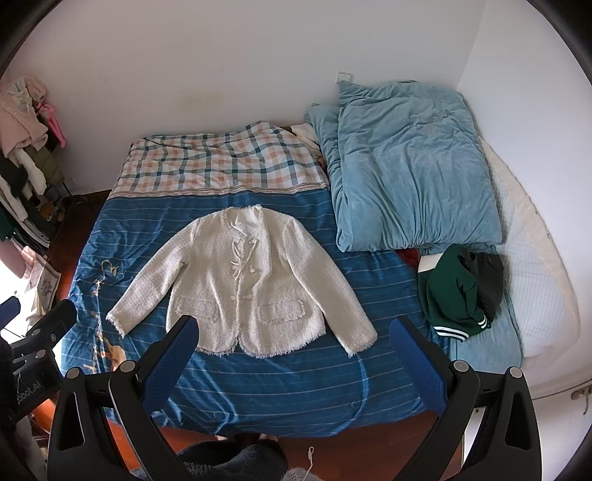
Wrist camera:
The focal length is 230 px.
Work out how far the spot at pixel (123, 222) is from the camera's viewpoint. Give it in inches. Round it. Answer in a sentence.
Relative to the camera, the spot at pixel (123, 222) sits at a depth of 30 in.
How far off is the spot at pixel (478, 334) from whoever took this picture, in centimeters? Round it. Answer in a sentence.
The spot at pixel (478, 334) is at a depth of 61 cm.
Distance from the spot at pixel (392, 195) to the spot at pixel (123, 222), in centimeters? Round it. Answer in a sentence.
Taking depth into account, the spot at pixel (123, 222) and the spot at pixel (392, 195) are 108 cm apart.
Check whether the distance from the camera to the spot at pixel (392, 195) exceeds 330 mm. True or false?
True.
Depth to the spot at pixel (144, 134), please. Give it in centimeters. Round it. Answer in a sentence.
The camera is separated from the spot at pixel (144, 134) by 106 cm.
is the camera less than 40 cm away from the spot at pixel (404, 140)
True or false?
False.
